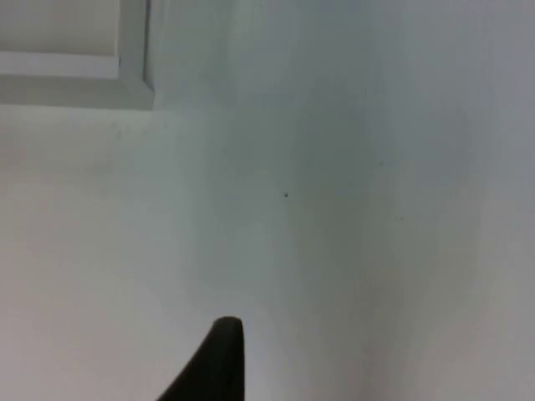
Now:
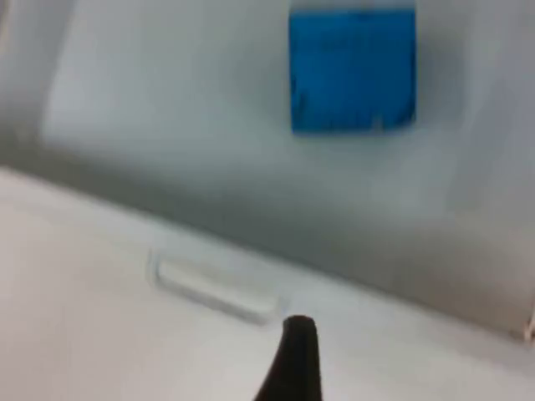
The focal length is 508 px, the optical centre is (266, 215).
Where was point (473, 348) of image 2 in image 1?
[109, 127]
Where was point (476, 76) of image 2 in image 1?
out of view
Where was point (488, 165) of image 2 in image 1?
out of view
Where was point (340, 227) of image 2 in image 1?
out of view
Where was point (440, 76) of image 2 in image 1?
out of view
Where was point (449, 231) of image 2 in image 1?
[71, 47]
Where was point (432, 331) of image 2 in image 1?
[75, 123]
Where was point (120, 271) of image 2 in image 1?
out of view
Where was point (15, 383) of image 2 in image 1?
out of view
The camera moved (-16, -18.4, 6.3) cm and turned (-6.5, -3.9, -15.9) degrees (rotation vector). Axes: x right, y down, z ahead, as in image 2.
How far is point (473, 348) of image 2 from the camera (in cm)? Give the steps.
Match in image 1: (109, 127)
Lens distortion: small
Without the rotation = (109, 127) rotated by (6.5, 3.9, 15.9) degrees = (180, 33)
Disparity in y = 33 - 348 = -315 px
Pixels from centre = 33 - 215 = -182 px
Depth = (focal length · move down - pixels from centre · move ahead) / disparity = (508 · (-18.4) - (-182) · 6.3) / (-315) = (-9347.2 - (-1146.6)) / (-315) = -8200.6 / (-315) = 26.0 cm
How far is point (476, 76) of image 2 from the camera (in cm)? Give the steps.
Match in image 1: out of view, so can't triangulate
Depth ≈ 26.9 cm
